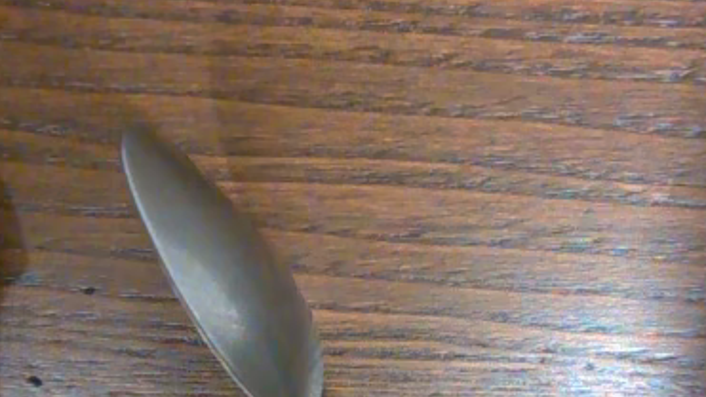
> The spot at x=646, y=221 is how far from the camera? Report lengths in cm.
Roughly 9.1 cm.
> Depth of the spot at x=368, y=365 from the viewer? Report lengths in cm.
The spot at x=368, y=365 sits about 9.3 cm away.
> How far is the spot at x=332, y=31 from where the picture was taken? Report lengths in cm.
The spot at x=332, y=31 sits about 8.4 cm away.
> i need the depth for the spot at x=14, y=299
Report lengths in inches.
I'd say 3.5 in.
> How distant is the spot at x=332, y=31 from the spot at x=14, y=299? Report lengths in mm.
Roughly 61 mm.
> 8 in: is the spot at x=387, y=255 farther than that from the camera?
No
